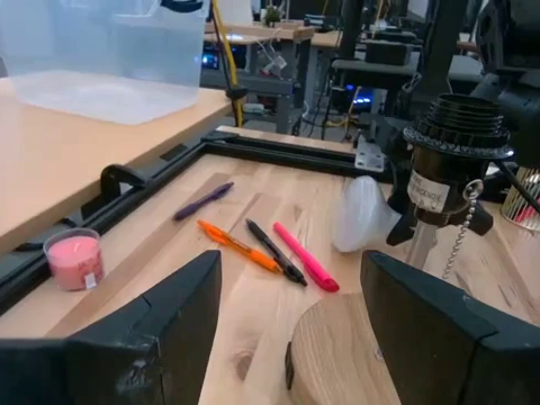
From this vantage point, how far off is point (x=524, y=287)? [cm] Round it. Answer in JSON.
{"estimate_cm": 40}
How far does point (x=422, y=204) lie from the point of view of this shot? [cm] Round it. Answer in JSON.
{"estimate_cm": 20}
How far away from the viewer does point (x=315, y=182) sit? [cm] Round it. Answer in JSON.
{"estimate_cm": 61}
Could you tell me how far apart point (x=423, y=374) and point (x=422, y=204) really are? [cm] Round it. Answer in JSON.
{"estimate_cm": 14}
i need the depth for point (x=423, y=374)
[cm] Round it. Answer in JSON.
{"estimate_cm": 7}
